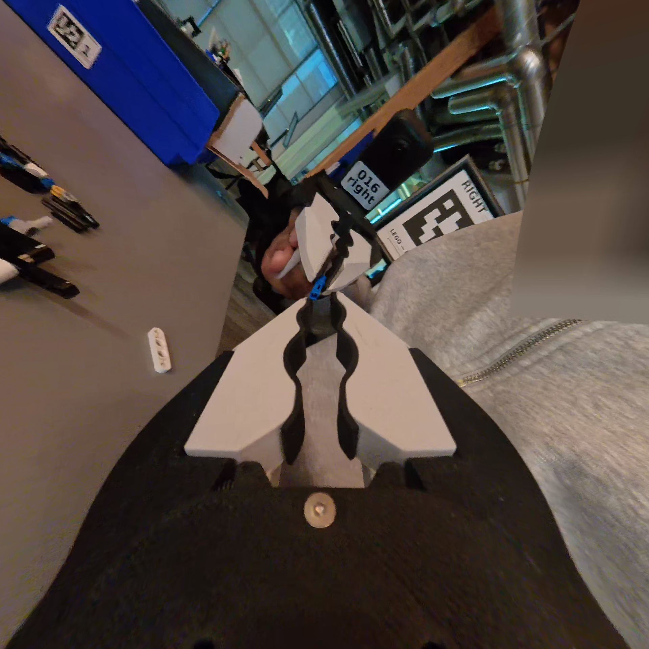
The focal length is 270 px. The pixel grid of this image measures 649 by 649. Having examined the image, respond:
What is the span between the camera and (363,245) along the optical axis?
217 mm

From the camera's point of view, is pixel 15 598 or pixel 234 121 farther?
pixel 234 121

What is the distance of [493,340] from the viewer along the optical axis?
208 mm

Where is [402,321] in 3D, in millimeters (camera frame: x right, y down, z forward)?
(79, -3, 277)

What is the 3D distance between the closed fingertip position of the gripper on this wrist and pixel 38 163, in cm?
20.2

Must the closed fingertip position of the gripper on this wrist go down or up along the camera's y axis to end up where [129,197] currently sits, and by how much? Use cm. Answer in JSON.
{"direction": "up", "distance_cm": 10.0}

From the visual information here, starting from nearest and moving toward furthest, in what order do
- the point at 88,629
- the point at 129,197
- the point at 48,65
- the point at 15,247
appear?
the point at 88,629, the point at 15,247, the point at 129,197, the point at 48,65

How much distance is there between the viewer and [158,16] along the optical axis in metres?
0.327

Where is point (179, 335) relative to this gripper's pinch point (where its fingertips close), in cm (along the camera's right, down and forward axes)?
(-10.2, 2.2, 3.9)

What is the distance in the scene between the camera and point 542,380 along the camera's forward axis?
0.565 feet

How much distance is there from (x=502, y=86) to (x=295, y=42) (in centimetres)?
424.7

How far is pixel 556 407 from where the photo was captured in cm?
15.7

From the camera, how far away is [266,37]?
460.7 centimetres

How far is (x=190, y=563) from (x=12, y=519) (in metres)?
0.085

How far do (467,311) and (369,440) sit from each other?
209mm

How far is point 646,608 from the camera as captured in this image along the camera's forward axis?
0.107 meters

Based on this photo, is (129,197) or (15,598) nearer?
(15,598)

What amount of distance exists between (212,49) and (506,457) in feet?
9.109

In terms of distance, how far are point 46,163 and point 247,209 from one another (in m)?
2.106

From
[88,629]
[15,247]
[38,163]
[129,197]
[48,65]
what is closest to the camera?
[88,629]

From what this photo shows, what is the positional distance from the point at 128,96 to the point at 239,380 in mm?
434

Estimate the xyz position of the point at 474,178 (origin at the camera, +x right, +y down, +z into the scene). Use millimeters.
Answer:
(379, -369, 689)

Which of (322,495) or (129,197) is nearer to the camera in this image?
(322,495)

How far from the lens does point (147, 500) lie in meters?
0.055

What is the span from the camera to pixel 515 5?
1.843m

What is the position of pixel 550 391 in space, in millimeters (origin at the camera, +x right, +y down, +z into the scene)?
(137, 40, 165)

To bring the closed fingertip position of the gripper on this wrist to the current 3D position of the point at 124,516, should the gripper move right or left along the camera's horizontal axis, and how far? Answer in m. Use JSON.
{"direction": "left", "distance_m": 0.039}
